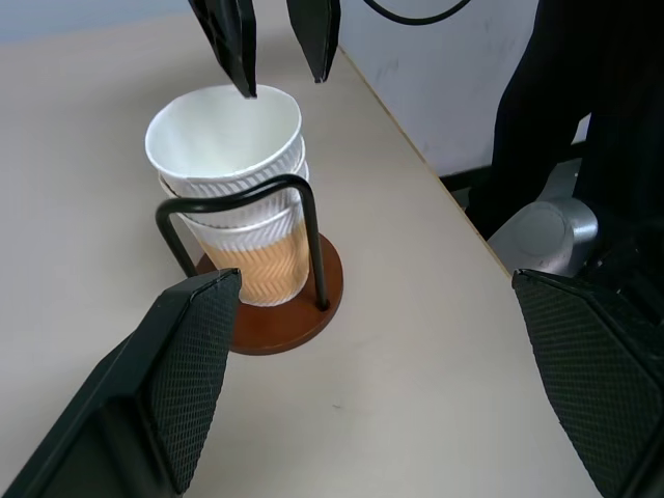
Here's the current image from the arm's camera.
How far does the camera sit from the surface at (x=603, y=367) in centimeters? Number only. 7.0
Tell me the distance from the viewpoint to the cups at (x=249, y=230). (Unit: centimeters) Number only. 19.8
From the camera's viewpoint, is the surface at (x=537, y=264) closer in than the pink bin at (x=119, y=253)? not in frame
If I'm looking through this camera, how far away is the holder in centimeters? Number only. 26.5
